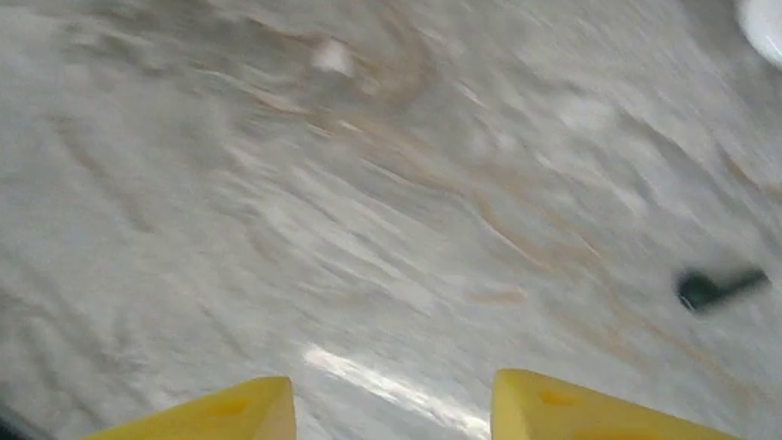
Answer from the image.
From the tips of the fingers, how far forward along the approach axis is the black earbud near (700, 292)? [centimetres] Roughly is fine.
12 centimetres
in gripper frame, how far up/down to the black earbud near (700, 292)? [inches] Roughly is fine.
Down by 3 inches
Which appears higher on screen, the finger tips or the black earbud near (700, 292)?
The black earbud near (700, 292)
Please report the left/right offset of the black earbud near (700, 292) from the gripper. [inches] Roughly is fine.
Right by 5 inches
